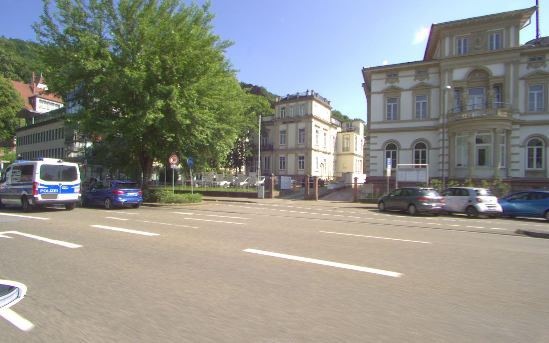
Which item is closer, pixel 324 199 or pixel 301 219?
pixel 301 219

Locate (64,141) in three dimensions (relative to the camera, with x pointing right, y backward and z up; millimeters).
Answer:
(-36072, -48226, 5752)

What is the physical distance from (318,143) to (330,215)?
33.7 meters

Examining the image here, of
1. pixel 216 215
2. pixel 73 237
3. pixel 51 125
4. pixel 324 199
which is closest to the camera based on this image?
pixel 73 237

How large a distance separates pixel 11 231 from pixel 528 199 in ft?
68.5

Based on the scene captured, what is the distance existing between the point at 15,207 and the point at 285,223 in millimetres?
14799

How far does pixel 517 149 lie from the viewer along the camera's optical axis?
22.1 metres

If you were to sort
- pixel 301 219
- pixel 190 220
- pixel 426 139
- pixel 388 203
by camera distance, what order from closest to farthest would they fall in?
pixel 190 220
pixel 301 219
pixel 388 203
pixel 426 139

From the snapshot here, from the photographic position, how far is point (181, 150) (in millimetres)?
19304

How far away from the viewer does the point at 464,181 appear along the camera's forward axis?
22.1 metres

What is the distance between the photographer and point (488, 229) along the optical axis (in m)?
10.2

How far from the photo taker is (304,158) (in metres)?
44.8

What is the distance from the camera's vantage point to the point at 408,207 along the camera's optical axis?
15.1 metres

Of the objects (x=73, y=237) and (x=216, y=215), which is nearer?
(x=73, y=237)

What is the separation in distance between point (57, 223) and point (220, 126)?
12052 mm

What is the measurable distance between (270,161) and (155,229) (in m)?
40.5

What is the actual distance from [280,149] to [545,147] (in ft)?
107

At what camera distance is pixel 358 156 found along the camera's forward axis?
2120 inches

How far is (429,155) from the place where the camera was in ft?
83.5

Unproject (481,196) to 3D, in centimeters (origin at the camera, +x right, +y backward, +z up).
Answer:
(1035, -1405, -95)

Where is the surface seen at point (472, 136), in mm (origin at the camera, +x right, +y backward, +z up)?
(15364, -21856, 3031)

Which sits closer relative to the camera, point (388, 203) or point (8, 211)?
point (8, 211)

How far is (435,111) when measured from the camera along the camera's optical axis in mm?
25188
